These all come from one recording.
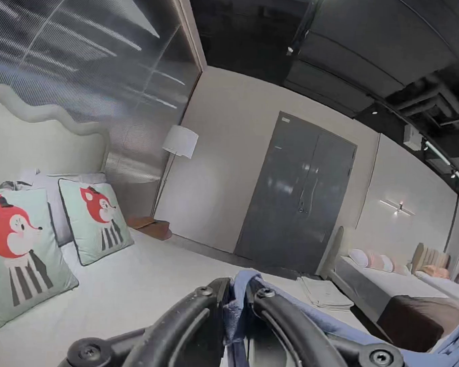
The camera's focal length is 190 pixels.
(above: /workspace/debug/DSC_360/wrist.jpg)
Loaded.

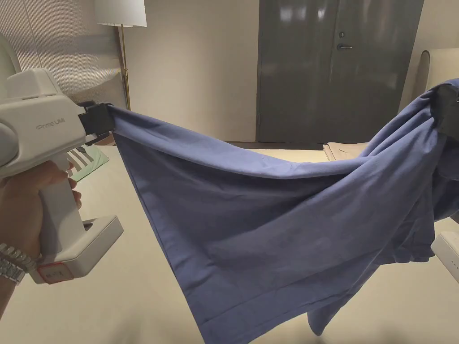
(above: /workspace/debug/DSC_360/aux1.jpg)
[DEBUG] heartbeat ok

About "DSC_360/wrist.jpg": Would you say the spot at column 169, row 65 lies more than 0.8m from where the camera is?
Yes.
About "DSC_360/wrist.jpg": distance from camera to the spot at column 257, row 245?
Approximately 2.78m.
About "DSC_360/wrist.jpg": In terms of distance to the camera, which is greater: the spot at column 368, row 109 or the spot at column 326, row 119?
The spot at column 326, row 119.
